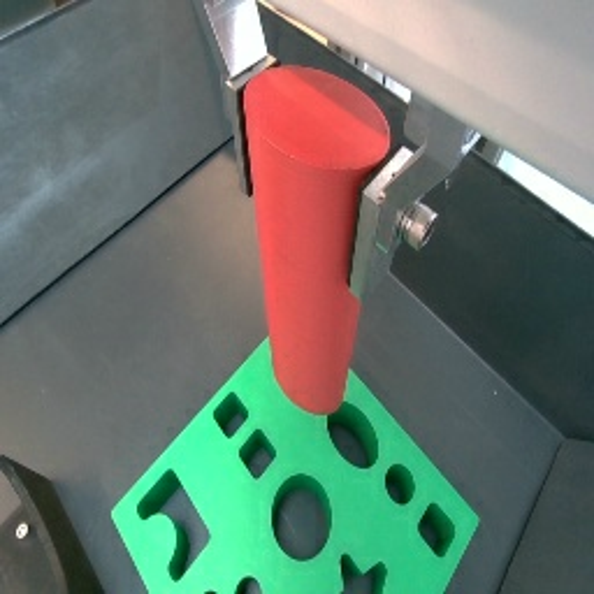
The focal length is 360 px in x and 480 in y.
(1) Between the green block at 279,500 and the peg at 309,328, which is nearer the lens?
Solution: the peg
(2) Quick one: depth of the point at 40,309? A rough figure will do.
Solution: 446 mm
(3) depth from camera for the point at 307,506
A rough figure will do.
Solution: 354 mm
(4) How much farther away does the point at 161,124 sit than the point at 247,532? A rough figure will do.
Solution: 219 mm
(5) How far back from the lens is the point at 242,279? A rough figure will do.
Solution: 467 mm
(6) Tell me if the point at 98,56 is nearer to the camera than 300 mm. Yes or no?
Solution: no
